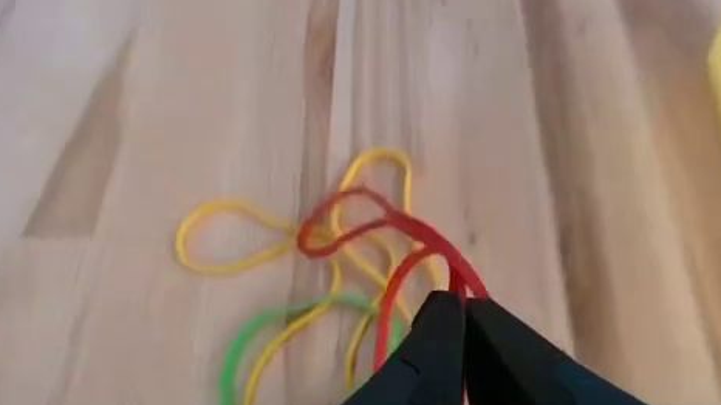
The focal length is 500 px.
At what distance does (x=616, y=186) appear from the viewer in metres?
0.180

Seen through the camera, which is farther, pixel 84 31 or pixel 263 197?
pixel 84 31

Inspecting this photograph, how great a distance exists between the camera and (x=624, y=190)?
17.8cm

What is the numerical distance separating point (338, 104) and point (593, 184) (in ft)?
0.364

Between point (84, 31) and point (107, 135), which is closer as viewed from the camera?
point (107, 135)

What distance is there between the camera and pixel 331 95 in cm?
22.6

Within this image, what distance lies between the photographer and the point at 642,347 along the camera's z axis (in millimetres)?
151

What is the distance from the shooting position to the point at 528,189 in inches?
7.32

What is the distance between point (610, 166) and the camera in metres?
0.184

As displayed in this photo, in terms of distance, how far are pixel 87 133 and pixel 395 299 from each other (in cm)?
16.1

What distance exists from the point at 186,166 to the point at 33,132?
8.0cm

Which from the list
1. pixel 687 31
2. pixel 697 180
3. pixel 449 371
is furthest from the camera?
pixel 687 31

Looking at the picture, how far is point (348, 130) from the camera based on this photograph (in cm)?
21.4

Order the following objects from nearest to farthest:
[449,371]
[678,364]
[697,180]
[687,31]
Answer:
[449,371]
[678,364]
[697,180]
[687,31]

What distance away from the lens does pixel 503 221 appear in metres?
0.181

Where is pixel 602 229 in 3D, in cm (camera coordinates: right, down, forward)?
(8.8, 1.0, 17.2)

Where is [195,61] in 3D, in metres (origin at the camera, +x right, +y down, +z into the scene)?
(-0.077, -0.067, 0.250)

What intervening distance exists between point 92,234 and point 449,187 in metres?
0.143

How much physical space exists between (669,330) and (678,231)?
3.7 cm

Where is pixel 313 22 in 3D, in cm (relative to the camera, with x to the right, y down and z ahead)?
(-2.2, -8.7, 25.0)

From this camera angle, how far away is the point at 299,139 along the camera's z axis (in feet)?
0.711

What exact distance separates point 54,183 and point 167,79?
2.60 inches

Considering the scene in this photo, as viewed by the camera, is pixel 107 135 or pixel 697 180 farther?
pixel 107 135
